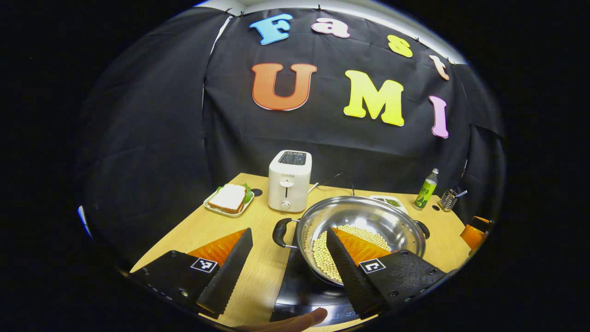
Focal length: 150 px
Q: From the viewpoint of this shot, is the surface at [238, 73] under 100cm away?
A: Yep.
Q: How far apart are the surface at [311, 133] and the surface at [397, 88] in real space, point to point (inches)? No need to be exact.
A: Approx. 22in.
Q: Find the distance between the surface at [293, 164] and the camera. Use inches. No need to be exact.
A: Approx. 16in.
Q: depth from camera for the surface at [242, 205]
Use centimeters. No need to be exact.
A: Approx. 39cm.
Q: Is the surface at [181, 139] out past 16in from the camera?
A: Yep.
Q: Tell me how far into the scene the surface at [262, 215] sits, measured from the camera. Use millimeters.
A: Approx. 394mm.
